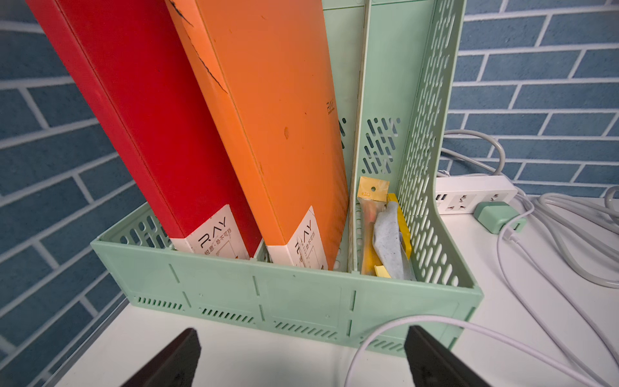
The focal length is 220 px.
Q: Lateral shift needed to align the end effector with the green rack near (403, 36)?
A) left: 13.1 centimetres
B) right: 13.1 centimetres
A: B) right: 13.1 centimetres
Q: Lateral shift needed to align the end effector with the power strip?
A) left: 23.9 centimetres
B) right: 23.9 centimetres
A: B) right: 23.9 centimetres
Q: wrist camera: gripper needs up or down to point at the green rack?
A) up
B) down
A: A) up
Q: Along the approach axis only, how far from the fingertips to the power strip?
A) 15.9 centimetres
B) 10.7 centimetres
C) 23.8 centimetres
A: C) 23.8 centimetres
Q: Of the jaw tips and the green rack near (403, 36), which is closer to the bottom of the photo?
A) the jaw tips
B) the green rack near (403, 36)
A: A) the jaw tips
